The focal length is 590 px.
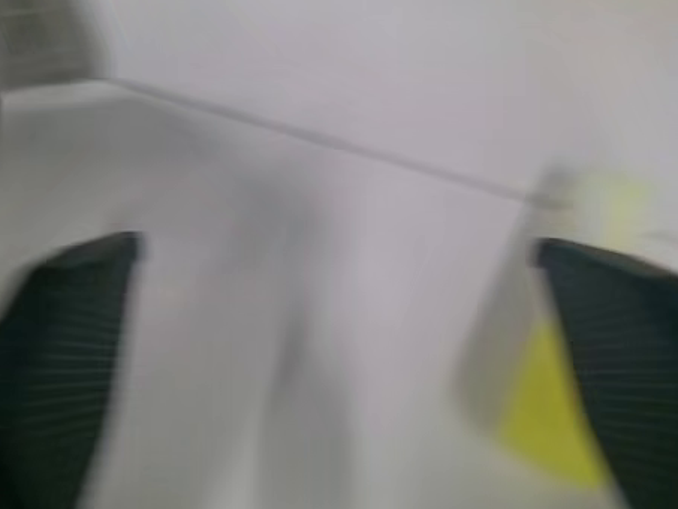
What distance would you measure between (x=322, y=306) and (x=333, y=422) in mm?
36

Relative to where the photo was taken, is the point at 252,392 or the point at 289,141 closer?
the point at 252,392

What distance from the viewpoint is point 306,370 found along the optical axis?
0.526 ft

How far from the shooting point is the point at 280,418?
0.493 feet

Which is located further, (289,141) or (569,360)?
(289,141)

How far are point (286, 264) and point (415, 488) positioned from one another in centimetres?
7.3

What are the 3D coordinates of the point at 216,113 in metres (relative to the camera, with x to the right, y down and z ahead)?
(-0.048, -0.056, 0.228)

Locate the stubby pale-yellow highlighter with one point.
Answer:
[556,385]

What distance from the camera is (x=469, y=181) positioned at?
221 mm

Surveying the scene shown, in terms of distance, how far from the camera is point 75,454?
0.070 m

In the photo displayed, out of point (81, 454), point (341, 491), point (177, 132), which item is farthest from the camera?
point (177, 132)

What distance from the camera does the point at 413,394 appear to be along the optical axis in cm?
16.1

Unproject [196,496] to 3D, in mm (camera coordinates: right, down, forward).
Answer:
(-32, 54, 133)

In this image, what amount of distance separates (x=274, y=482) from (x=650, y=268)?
0.314ft

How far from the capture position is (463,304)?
0.183 meters

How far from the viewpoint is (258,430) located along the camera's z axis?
0.482ft

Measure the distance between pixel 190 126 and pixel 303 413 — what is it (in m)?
0.121

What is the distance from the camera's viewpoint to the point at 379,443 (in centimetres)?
15.0
